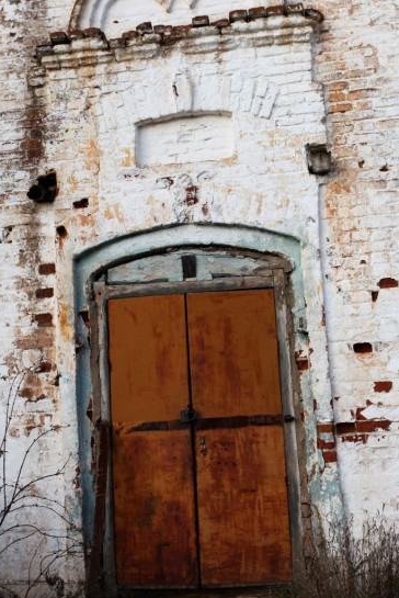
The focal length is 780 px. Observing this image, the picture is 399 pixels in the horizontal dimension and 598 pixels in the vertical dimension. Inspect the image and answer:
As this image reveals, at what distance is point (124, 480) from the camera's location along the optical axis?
5471mm

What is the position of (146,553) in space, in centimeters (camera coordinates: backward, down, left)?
(-536, 176, 37)

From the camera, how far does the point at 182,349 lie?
558cm

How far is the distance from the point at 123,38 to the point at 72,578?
3940mm

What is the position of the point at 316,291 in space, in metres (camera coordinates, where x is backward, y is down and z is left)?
(-5.46, -0.05, -0.82)

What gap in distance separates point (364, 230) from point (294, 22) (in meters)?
1.65

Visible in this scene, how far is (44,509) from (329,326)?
237 cm

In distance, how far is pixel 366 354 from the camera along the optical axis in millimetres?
5408

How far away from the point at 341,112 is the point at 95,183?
1.89 m

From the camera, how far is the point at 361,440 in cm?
529

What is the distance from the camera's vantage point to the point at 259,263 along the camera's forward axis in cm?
568

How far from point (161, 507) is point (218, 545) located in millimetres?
470

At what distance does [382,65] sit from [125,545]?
3.94 meters

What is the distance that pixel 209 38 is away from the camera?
5.89 metres

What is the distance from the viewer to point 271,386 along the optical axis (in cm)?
549

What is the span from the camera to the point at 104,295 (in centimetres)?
571

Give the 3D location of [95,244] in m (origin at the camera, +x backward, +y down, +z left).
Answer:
(-5.67, -0.40, 0.76)

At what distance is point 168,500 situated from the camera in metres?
5.41
